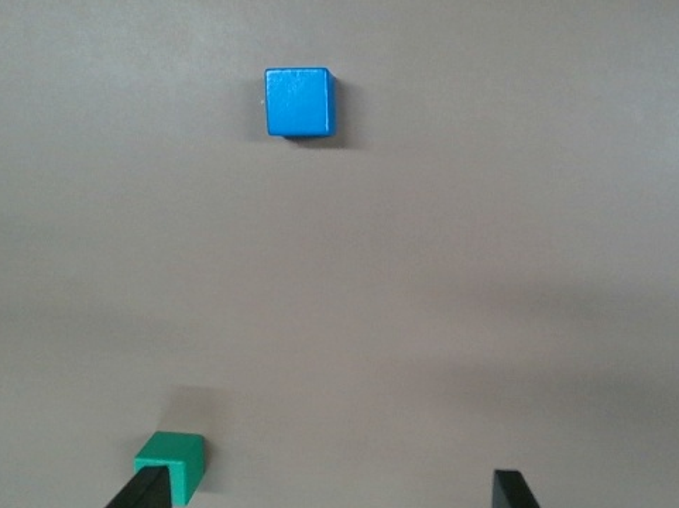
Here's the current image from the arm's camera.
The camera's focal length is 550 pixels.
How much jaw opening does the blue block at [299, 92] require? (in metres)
0.052 m
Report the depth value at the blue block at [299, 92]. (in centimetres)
41.8 cm
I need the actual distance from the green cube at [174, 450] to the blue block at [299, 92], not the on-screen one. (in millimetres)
353 mm
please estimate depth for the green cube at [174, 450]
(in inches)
20.7 in
